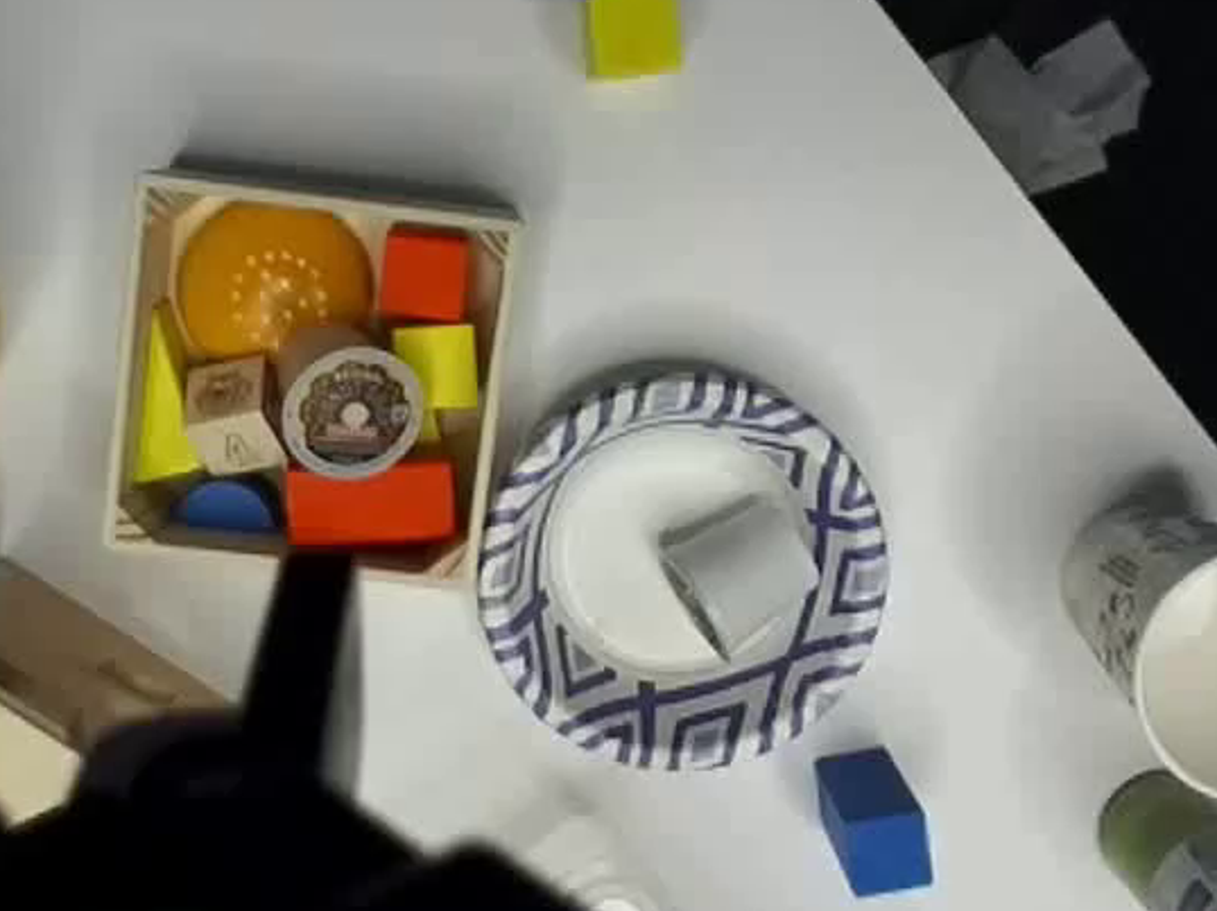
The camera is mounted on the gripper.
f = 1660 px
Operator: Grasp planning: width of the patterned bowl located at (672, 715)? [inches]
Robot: Just about 5.9 inches.
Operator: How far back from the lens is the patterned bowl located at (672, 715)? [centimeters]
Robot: Roughly 63.3 centimeters from the viewpoint.
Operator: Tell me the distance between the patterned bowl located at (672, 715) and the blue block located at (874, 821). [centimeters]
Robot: roughly 8.3 centimeters
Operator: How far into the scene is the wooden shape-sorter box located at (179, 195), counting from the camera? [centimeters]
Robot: That's 59.6 centimeters.
